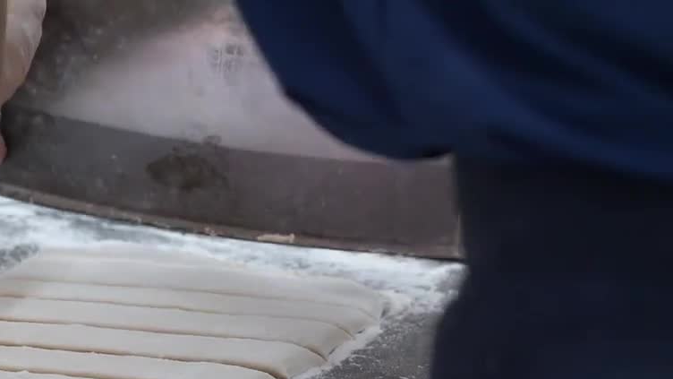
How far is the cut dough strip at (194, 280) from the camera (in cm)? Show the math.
Edge pixels: (23, 261), (383, 302)
Physical size ≈ 16.9 cm
Size in the image = √((383 - 23)² + (302 - 261)²) = 362 px
Focal length ≈ 2590 px
Depth = focal length × physical size / size in the image = 2590 × 16.9 / 362 = 120.9 cm
